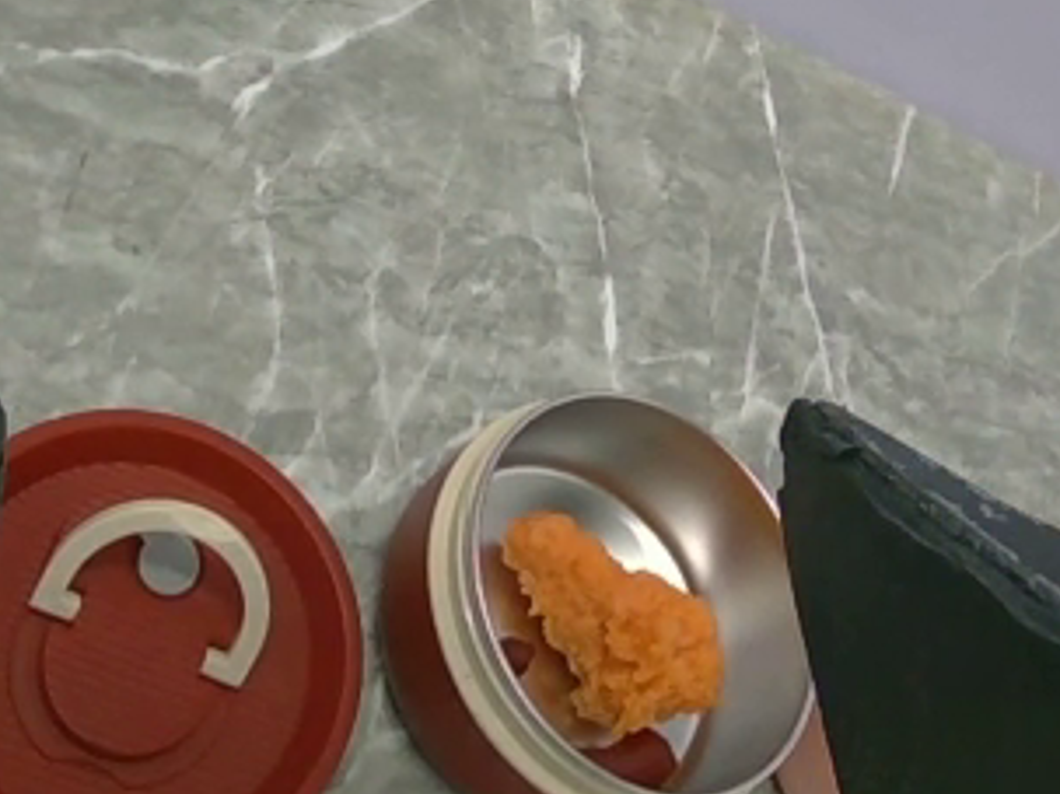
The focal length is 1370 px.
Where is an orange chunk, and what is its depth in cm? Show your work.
Position in the image: (613, 624)
Opposite edges: (572, 518), (672, 718)
Size in the image = √((672 - 572)² + (718 - 518)²) = 224 px
True size ≈ 6.1 cm
Depth = focal length × true size / size in the image = 1370 × 6.1 / 224 = 37.3 cm
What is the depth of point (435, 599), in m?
0.338
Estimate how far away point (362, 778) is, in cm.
35.1
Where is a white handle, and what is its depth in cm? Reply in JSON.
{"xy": [243, 578], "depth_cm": 33.7}
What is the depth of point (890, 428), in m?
0.517
